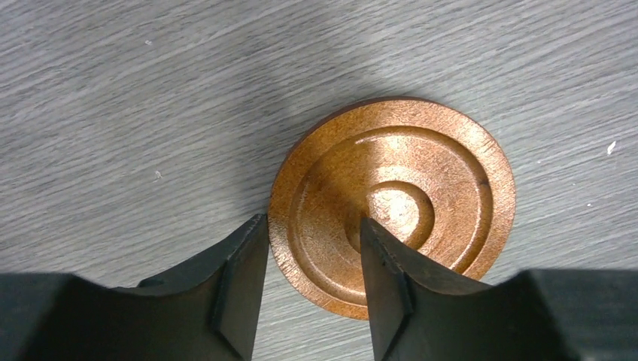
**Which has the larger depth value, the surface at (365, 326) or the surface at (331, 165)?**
The surface at (365, 326).

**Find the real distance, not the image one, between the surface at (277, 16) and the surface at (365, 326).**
15.9 cm.

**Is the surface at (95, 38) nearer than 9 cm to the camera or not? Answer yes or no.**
No.

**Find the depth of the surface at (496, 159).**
12.9 cm.

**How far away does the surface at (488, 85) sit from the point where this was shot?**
13.2 cm.

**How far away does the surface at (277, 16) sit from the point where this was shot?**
12.0 cm.

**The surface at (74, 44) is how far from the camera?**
12.2 cm.

